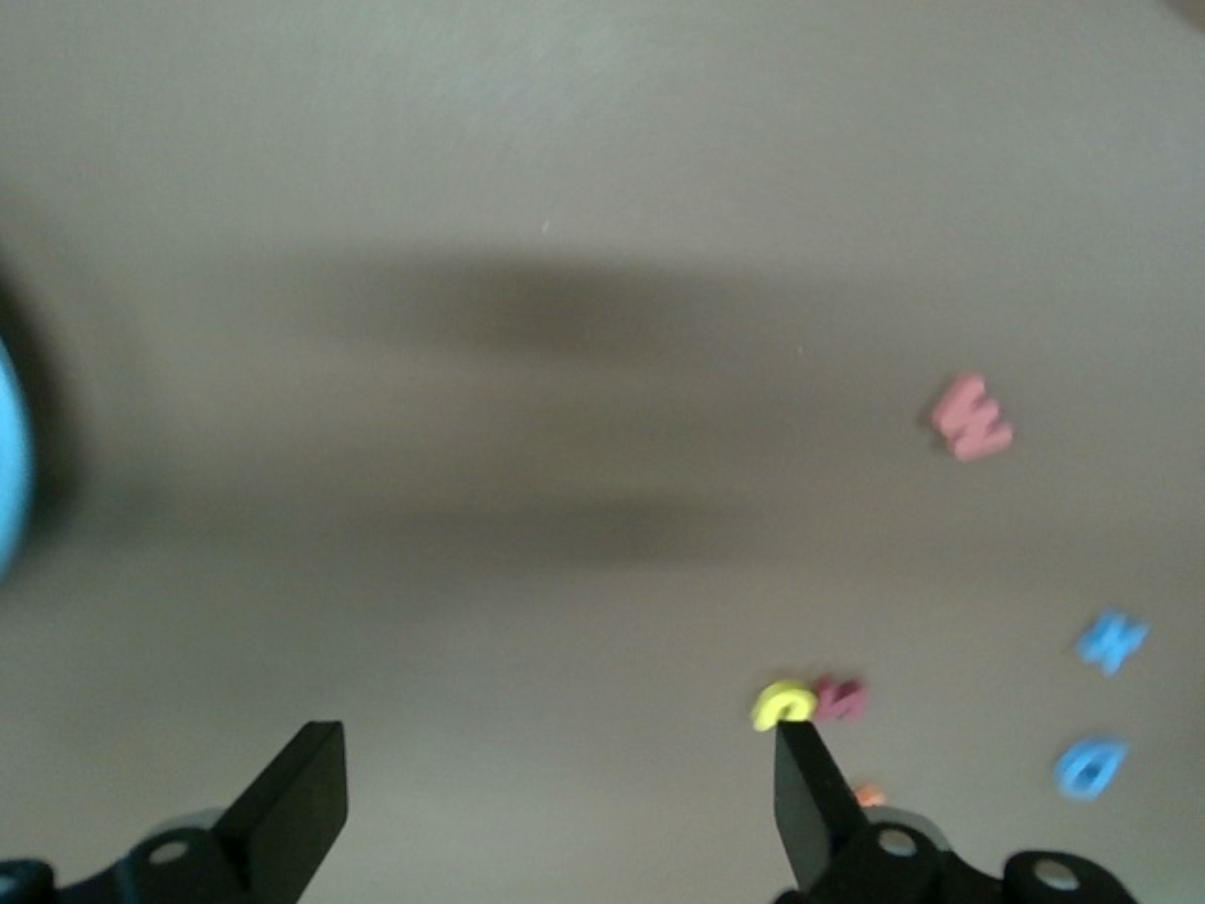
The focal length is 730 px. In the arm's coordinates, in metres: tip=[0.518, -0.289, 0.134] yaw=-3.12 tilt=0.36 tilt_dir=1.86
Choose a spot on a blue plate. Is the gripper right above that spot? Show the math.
Blue plate: pixel (14, 415)
Going straight down, the gripper lands at: (545, 467)
Error right in the image ≈ -0.170 m
Error up in the image ≈ 0.044 m
Image right, in the arm's axes = (cos(yaw), sin(yaw)) = (cos(-3.12), sin(-3.12)) = (-1.000, -0.022)
Image up, in the arm's axes = (-sin(yaw), cos(yaw)) = (0.022, -1.000)
Move = error right * image right + error up * image up = -0.170 * (-1.000, -0.022) + 0.044 * (0.022, -1.000) = (0.171, -0.040) m
Goal = tip + move = (0.518, -0.289) + (0.171, -0.040) = (0.689, -0.329) m
Length of the move = sqrt(0.171^2 + (-0.040)^2) = 0.176 m
Lined up (within 0.02 m)? 0.176 >= 0.02, so no
